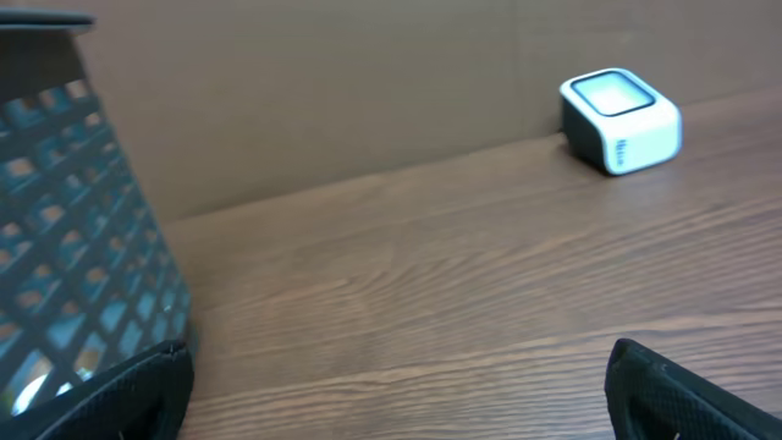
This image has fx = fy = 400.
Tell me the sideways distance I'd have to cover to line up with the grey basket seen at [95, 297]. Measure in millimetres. 172 mm left
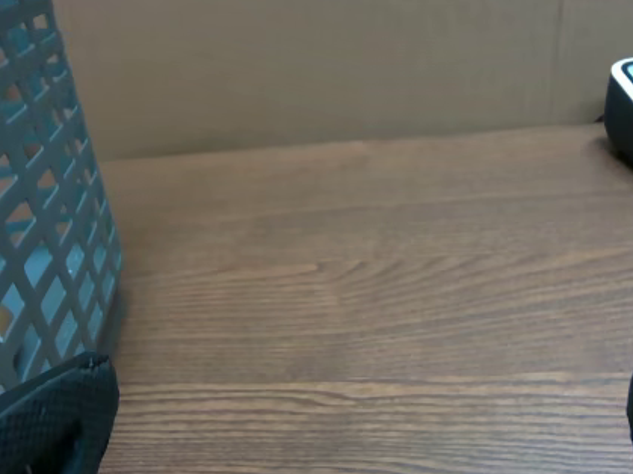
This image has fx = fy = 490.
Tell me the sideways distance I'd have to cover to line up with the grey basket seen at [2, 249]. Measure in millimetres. 157 mm left
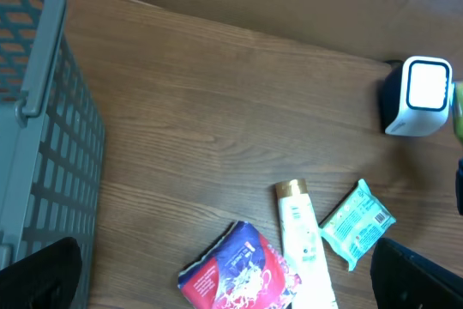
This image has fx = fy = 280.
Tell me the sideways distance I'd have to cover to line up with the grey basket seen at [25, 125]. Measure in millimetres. 142 mm left
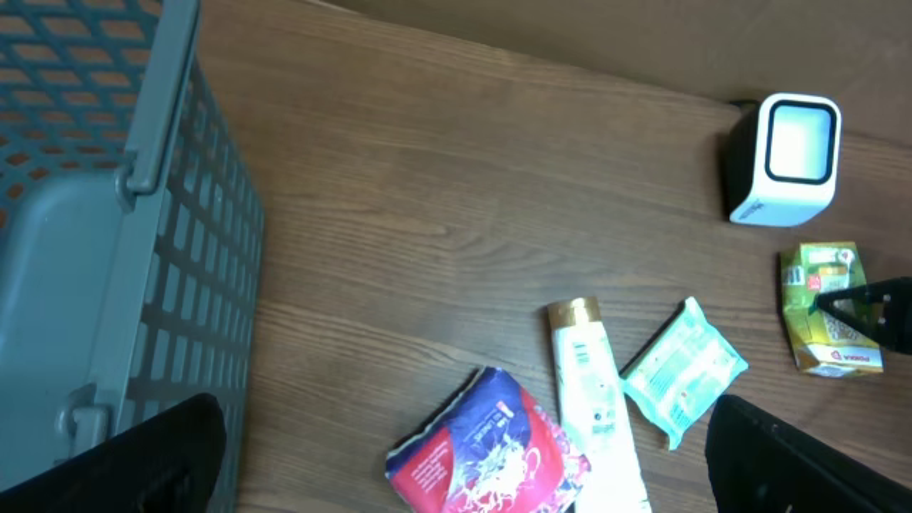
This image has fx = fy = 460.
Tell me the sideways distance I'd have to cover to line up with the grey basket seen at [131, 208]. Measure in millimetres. 142 mm left
